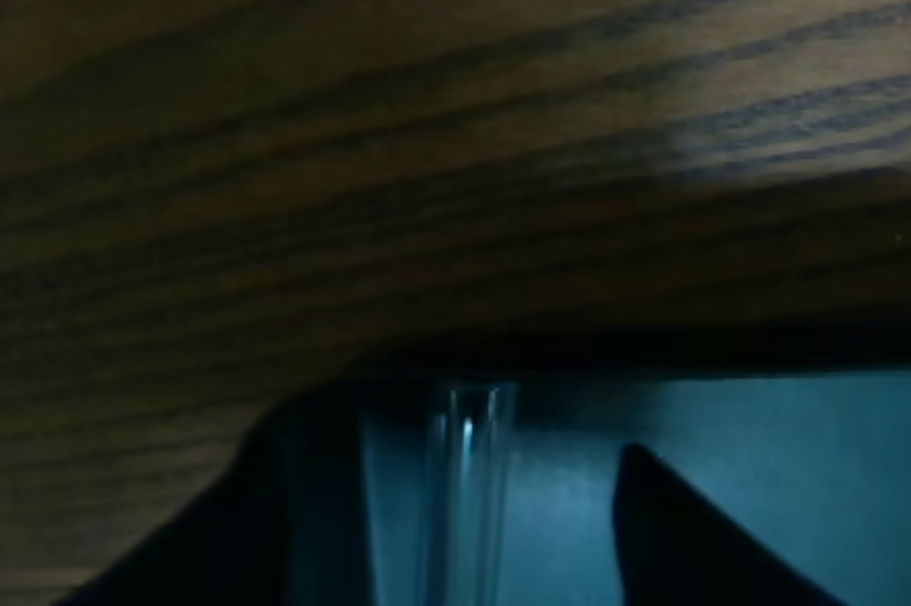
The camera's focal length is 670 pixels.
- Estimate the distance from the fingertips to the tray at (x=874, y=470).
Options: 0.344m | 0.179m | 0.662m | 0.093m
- 0.093m
